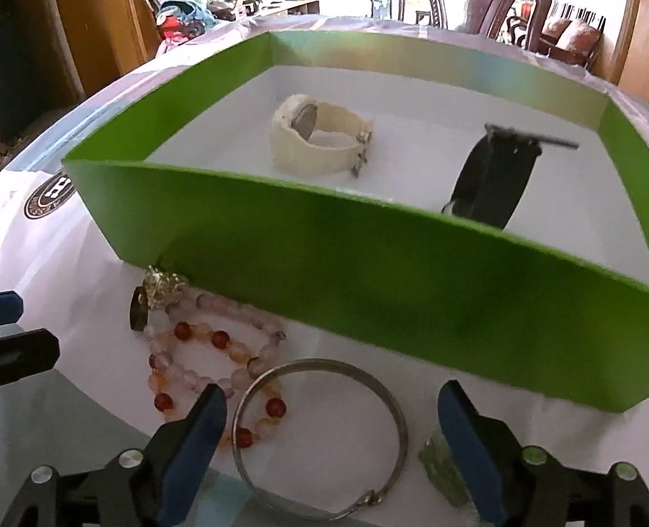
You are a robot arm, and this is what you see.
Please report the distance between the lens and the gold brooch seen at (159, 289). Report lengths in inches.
5.8 inches
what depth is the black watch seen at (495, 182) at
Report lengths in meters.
0.122 meters
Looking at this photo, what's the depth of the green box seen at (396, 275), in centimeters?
9.8 centimeters
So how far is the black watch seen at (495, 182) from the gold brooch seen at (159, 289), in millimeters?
151 millimeters
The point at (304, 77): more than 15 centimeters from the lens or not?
Yes
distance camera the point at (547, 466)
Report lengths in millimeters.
58 millimeters
